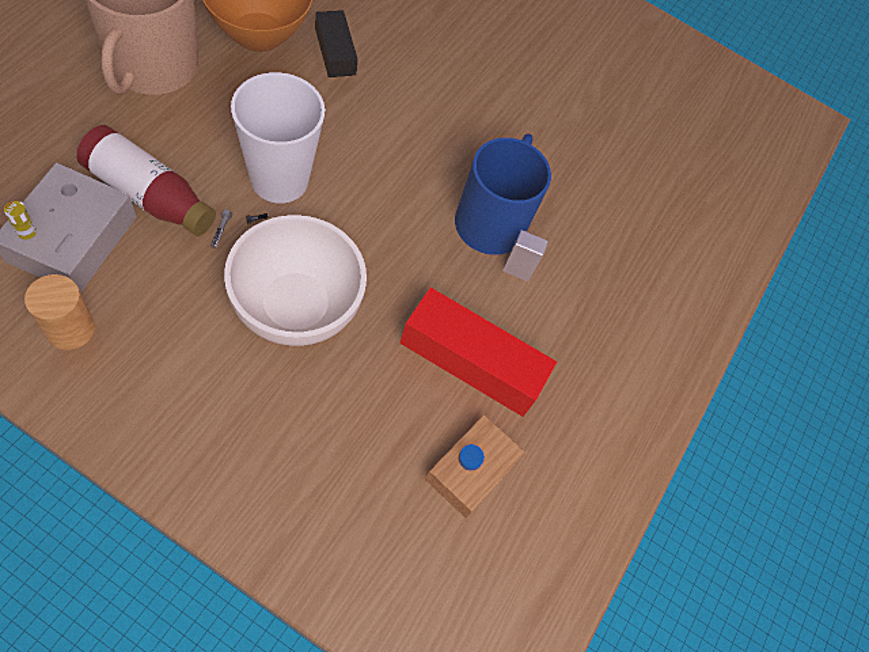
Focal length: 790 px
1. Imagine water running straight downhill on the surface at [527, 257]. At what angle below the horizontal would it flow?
roughly 89°
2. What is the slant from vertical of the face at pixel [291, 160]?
roughly 7°
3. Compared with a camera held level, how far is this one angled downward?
roughly 62°
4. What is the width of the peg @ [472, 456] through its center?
roughly 2.1 centimetres
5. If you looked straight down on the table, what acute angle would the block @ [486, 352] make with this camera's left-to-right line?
roughly 30°
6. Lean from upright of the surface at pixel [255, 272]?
roughly 42°
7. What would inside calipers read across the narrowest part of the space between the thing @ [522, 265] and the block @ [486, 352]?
roughly 8.2 centimetres
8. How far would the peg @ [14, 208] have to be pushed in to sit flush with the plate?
roughly 3.5 centimetres
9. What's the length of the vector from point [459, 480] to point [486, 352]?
roughly 11.5 centimetres
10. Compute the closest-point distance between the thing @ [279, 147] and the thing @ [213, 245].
roughly 3.4 centimetres
